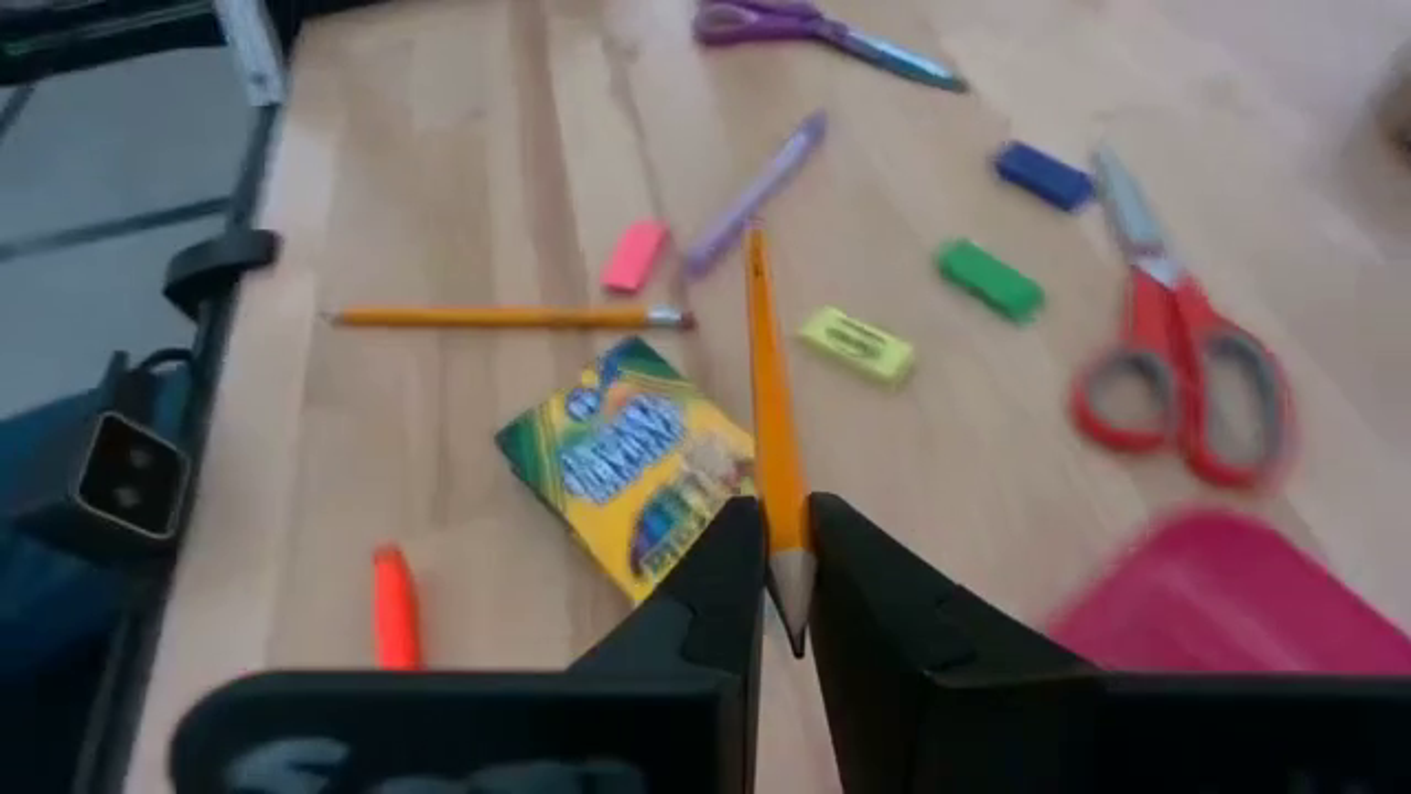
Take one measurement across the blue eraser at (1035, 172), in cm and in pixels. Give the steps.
Actual span ~ 4.8 cm
Edges: (999, 154), (1088, 198)
Span in the image = sqrt((1088 - 999)**2 + (198 - 154)**2) = 99 px
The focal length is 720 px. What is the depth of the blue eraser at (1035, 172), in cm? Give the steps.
Distance = focal length * actual span / span in the image = 720 * 4.8 / 99 = 34.9 cm
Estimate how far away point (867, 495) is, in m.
0.271
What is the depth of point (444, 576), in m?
0.272
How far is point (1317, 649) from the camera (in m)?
0.205
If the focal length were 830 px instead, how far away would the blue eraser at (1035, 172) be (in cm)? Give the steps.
Distance = focal length * actual span / span in the image = 830 * 4.8 / 99 = 40.2 cm
